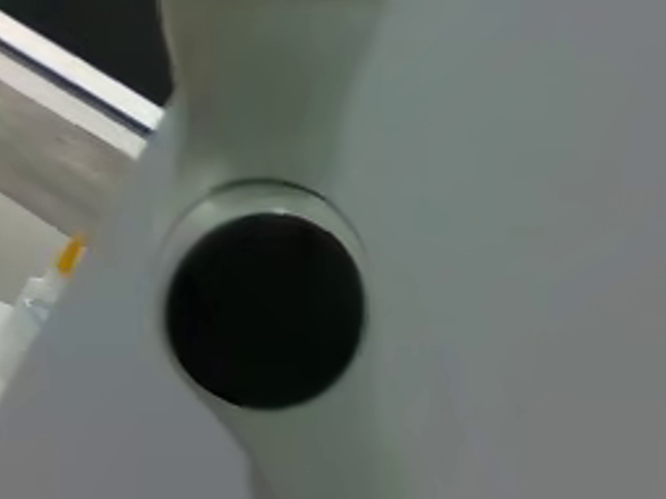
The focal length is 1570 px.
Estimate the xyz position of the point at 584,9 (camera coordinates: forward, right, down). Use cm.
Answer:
(72.3, 11.5, -11.0)

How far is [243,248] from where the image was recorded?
417 millimetres

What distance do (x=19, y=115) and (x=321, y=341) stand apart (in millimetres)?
4022

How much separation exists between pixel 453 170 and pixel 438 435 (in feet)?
0.415

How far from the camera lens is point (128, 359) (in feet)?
2.558

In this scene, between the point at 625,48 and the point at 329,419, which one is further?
the point at 625,48

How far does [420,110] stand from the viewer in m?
0.742

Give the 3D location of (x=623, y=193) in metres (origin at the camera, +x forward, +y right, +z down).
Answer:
(0.728, 0.132, -0.026)

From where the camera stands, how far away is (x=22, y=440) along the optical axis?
0.791 metres

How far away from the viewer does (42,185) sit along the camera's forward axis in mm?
4244

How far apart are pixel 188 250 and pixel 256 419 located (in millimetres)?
54

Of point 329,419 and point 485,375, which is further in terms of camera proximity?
point 485,375

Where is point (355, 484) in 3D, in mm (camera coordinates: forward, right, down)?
(457, 6, 67)

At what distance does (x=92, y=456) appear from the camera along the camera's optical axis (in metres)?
0.786

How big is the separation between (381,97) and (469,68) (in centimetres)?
4.4

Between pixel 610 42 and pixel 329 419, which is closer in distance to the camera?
pixel 329 419

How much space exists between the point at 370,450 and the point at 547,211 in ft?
0.996

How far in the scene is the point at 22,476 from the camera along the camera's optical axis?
31.19 inches

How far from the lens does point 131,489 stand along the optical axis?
78.5cm

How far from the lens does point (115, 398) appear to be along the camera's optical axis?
0.782 metres

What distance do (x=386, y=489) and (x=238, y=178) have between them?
0.103 meters
